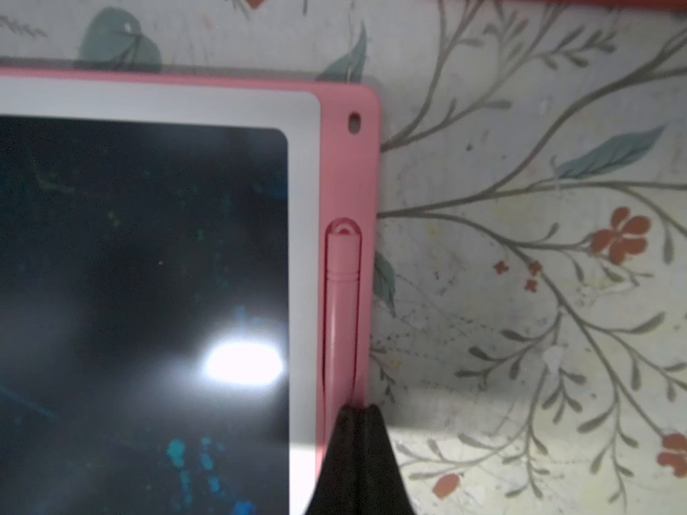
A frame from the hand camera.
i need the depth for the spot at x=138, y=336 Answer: 97 mm
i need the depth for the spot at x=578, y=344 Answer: 91 mm
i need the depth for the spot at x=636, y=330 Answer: 89 mm
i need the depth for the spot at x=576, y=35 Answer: 73 mm
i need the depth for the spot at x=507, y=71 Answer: 76 mm
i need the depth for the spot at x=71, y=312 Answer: 96 mm
